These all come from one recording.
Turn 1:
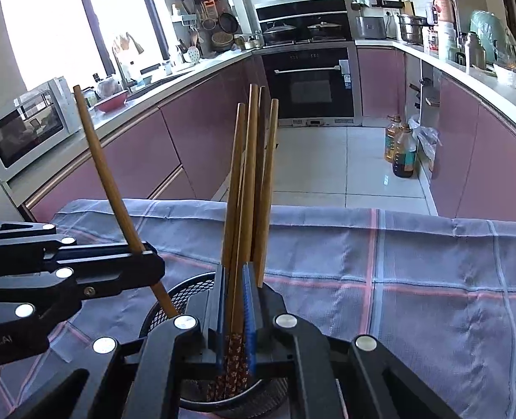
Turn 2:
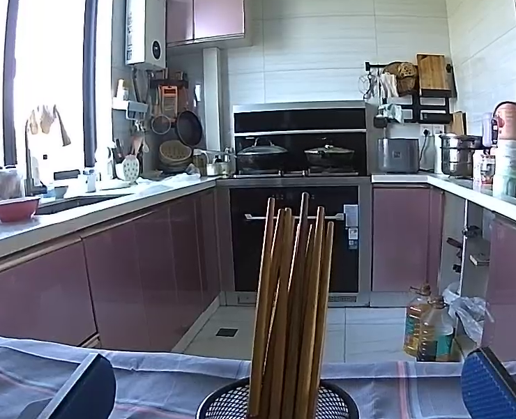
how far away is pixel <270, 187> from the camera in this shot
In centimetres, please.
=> About 248.8cm
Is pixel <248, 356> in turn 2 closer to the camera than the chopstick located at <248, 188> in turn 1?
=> No
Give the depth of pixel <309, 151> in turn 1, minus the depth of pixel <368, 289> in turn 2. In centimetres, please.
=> -47.2cm
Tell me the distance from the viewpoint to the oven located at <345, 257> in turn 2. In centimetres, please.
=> About 245.9cm
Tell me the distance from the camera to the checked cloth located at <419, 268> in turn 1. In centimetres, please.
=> About 22.4cm
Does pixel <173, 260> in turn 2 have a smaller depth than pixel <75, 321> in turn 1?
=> No
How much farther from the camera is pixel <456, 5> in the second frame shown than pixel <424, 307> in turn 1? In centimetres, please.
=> 224.4cm
